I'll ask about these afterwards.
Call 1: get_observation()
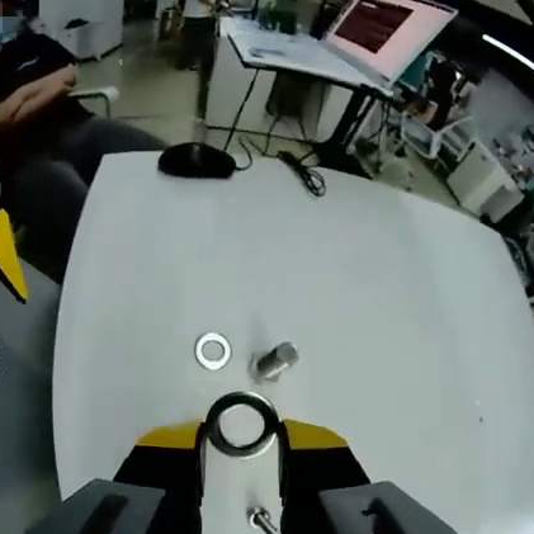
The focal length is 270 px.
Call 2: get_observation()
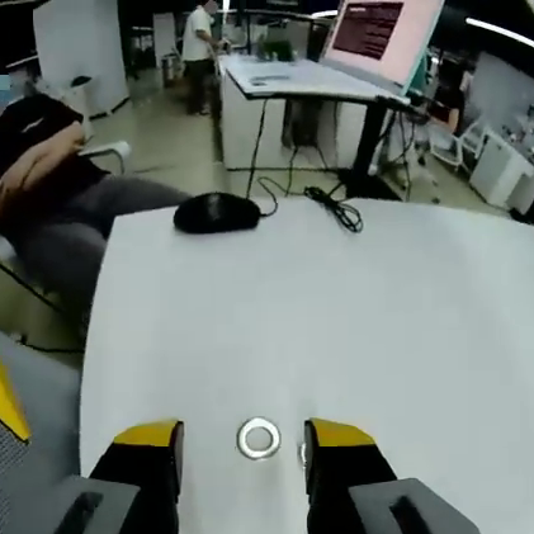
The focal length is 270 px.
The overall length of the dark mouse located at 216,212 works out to 0.113 m.
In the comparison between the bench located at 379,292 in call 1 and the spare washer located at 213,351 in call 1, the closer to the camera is the spare washer.
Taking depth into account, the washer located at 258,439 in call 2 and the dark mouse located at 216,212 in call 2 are 0.264 m apart.
